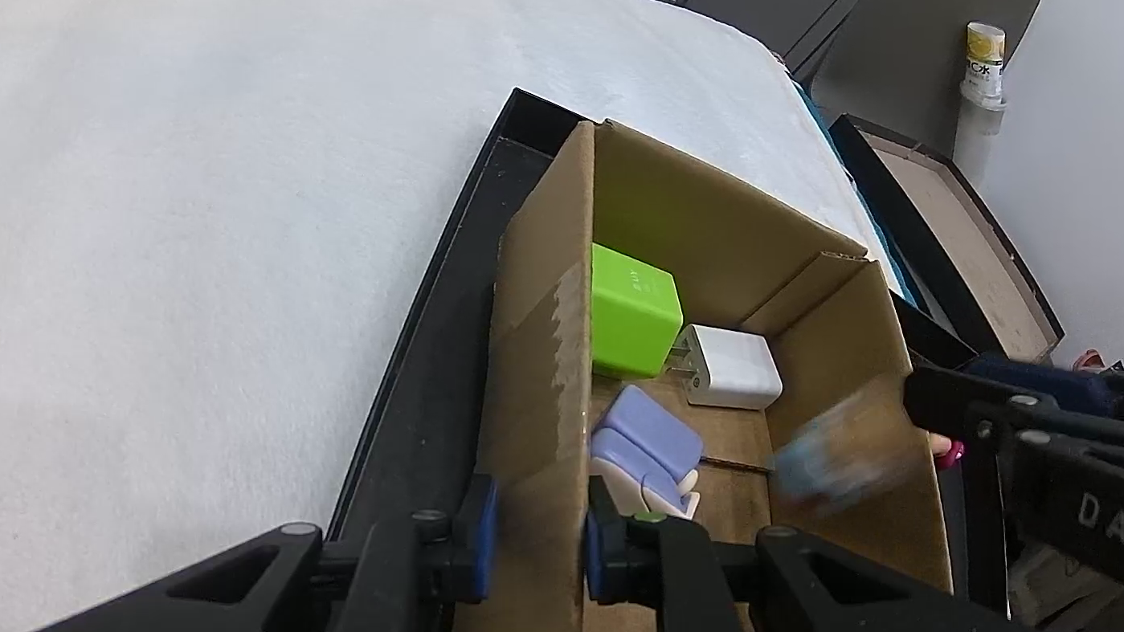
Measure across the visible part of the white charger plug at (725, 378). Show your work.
Real size ≈ 3.8 cm
Endpoints: (723, 406), (729, 330)
Apparent size = √((729 - 723)² + (406 - 330)²) = 76 px
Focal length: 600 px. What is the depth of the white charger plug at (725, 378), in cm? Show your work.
Distance from the camera = focal length × real size / apparent size = 600 × 3.8 / 76 = 30.0 cm
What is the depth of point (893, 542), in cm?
19.5
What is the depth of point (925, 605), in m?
0.06
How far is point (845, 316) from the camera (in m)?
0.25
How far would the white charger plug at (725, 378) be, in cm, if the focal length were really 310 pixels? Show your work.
Distance from the camera = focal length × real size / apparent size = 310 × 3.8 / 76 = 15.5 cm
